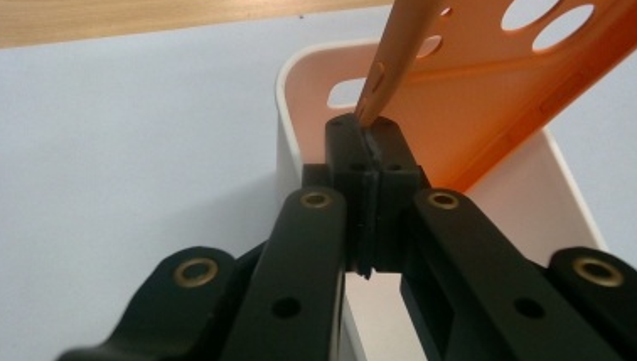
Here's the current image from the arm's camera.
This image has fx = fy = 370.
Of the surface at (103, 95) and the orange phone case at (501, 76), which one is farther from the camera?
The surface at (103, 95), I'd say.
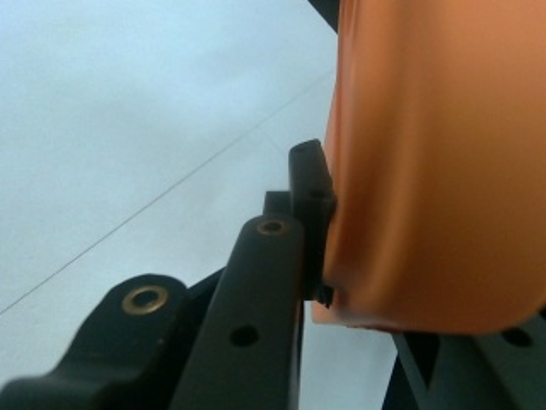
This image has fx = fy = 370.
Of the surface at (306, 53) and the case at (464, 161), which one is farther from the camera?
The surface at (306, 53), I'd say.
